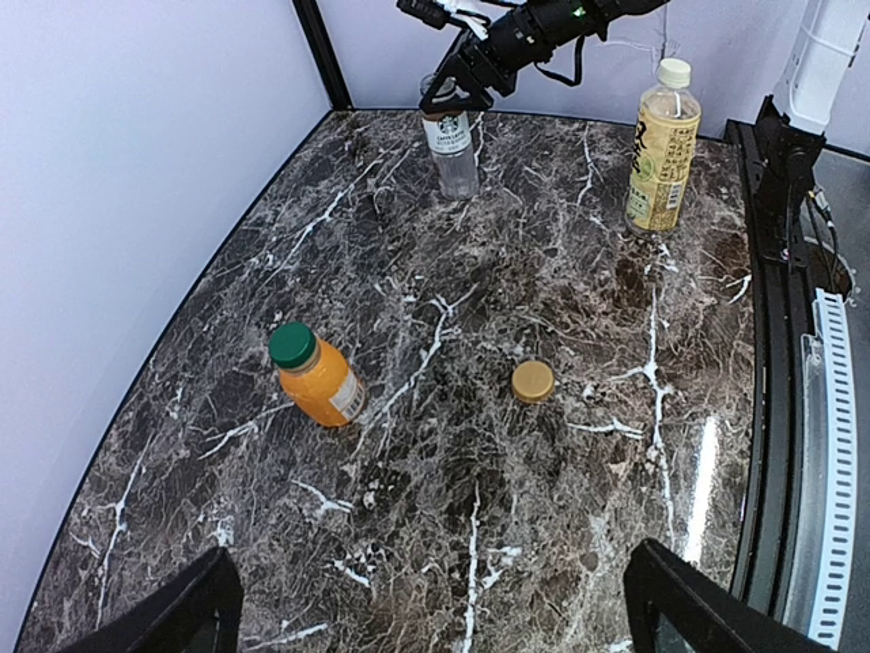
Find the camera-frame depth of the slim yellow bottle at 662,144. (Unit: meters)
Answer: Around 0.386 meters.
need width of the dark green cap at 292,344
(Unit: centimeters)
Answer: Around 4.0 centimeters.
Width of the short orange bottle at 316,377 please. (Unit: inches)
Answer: Around 2.3 inches.
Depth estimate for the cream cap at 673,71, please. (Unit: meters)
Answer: Around 0.333 meters.
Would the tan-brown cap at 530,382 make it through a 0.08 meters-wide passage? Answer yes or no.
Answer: Yes.
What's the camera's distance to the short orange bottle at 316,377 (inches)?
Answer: Around 15.1 inches.
